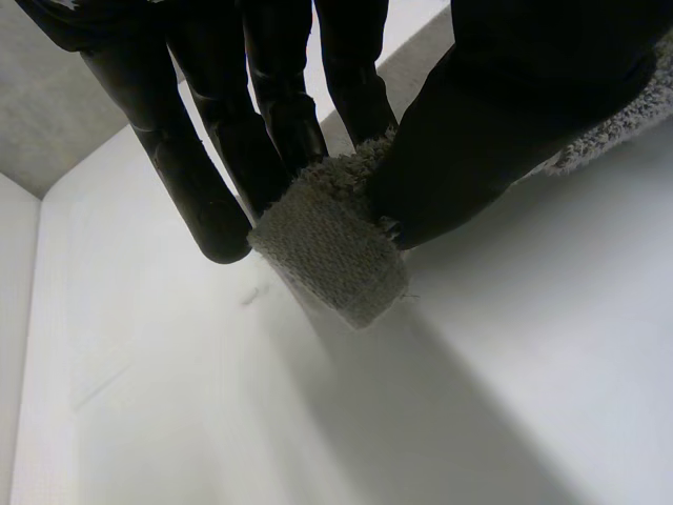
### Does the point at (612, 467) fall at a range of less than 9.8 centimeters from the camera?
no

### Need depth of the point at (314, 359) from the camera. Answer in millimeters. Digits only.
274

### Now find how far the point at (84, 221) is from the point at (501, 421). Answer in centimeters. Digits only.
58.5

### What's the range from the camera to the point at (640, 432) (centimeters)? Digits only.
18.1

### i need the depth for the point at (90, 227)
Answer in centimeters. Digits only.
55.3

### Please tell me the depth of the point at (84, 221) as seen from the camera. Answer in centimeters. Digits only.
57.3

